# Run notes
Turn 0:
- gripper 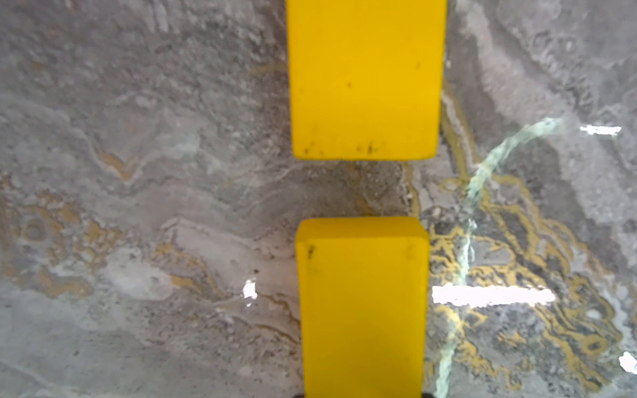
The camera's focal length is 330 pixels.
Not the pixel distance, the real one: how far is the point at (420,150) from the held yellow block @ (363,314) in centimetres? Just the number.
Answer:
3.7
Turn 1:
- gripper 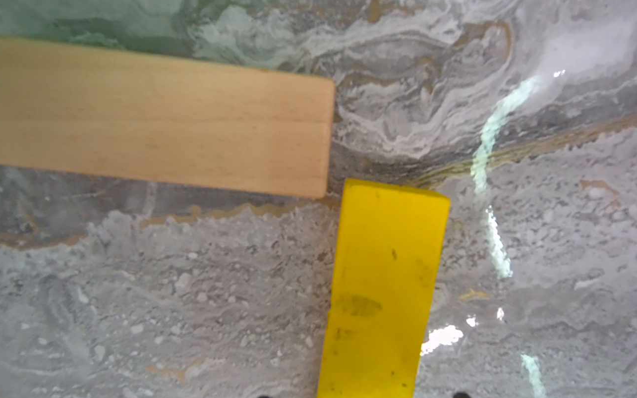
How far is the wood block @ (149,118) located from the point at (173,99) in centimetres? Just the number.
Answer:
0.8
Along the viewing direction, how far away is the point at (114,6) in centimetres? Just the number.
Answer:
10.3
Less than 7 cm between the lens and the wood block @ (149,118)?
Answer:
no
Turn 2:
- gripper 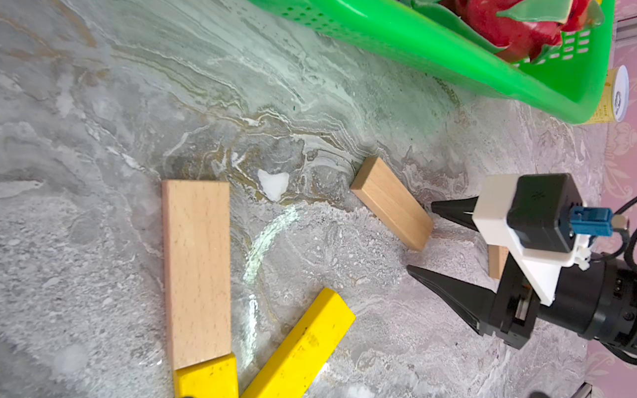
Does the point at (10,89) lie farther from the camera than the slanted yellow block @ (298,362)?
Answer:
no
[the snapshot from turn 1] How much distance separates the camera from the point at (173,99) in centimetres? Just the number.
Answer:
9.0
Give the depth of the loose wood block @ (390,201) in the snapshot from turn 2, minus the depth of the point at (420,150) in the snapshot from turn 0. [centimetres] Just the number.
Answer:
18.9
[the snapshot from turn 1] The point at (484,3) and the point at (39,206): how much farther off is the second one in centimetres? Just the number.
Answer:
2.1
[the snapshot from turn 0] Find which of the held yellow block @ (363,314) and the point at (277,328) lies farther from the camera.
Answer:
point at (277,328)
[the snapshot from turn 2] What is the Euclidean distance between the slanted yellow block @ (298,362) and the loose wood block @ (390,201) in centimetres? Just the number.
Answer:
12.7
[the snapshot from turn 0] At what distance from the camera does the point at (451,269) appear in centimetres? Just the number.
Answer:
8.7
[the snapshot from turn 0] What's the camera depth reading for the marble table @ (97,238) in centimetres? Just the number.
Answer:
9.3
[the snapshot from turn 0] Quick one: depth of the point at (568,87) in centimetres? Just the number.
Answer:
7.5
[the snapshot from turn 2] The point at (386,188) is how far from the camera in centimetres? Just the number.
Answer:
25.2
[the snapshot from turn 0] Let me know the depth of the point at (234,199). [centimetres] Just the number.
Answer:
8.8
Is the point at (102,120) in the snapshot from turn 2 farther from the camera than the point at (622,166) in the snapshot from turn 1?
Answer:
yes
